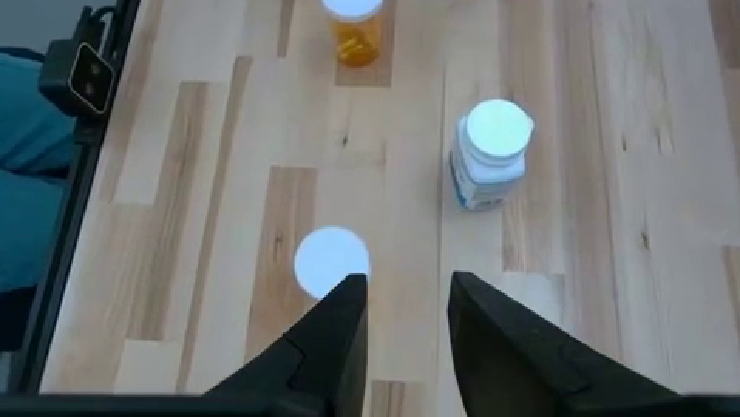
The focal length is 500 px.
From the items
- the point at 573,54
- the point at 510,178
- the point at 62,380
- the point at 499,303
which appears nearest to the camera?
the point at 499,303

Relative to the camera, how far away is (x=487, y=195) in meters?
0.346

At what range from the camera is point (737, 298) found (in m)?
0.348

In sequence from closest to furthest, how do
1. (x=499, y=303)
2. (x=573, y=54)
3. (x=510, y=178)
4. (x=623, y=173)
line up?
1. (x=499, y=303)
2. (x=510, y=178)
3. (x=623, y=173)
4. (x=573, y=54)

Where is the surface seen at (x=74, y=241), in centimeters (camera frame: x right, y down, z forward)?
(-22.8, 2.5, 38.0)

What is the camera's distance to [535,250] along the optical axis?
0.365 metres

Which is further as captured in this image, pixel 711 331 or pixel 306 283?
pixel 711 331

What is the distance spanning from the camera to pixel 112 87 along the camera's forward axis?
0.414m

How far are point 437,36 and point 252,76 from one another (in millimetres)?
161

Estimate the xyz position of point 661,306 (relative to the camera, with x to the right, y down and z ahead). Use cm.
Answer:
(20.1, 6.8, 34.9)

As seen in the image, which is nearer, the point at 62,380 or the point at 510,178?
the point at 510,178

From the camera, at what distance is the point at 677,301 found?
1.147 ft

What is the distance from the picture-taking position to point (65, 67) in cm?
36.3

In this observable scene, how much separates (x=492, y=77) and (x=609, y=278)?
7.11 inches

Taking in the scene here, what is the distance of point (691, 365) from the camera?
1.101 feet

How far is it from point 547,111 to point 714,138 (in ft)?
0.415

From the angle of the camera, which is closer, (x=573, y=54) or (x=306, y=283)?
(x=306, y=283)

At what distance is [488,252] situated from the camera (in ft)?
1.200

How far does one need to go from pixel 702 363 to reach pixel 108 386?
40.4 centimetres

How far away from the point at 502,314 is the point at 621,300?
31.3 cm

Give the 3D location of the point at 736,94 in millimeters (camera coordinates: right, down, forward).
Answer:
(290, -90, 400)

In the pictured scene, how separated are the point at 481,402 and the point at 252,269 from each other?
30.2 centimetres

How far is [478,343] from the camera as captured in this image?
0.085 meters
